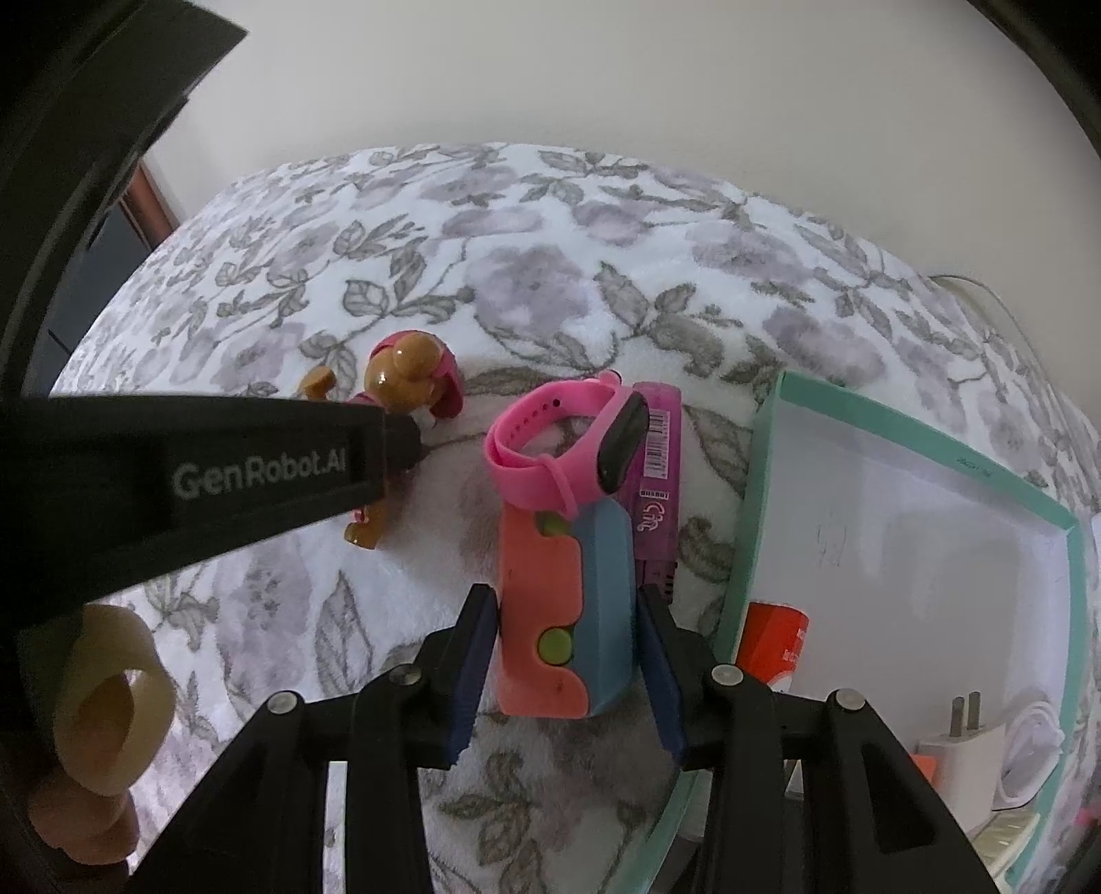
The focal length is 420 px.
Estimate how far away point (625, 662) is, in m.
0.11
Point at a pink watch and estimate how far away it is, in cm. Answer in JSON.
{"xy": [544, 482], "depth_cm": 10.8}
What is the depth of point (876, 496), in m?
0.14
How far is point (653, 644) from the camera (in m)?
0.09
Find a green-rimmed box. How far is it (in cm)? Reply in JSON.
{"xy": [843, 488], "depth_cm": 14.1}
